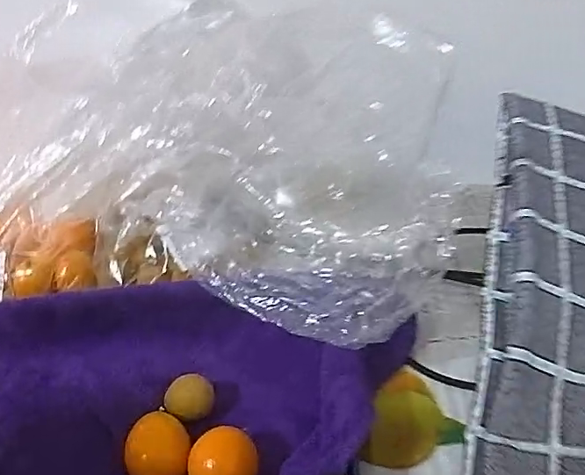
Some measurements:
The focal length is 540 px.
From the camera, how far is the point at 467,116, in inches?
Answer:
17.9 in
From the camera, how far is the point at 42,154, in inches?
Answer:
15.7 in
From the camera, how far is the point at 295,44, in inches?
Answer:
12.7 in
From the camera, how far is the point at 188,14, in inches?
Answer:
15.5 in
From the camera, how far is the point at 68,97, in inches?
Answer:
15.4 in
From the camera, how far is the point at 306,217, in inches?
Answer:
12.5 in
